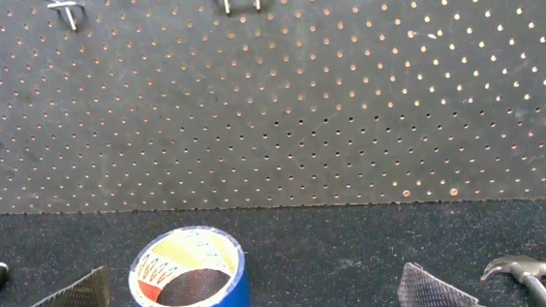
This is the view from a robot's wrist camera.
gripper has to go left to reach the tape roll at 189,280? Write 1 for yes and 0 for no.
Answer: 1
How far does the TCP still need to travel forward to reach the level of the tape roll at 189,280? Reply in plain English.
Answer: The approach-axis offset between the TCP and the tape roll at 189,280 is 13.7 cm.
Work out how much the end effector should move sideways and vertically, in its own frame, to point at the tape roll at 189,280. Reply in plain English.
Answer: The alignment correction needed for the tape roll at 189,280 in the end effector's frame is 6.4 cm left and 15.3 cm down.
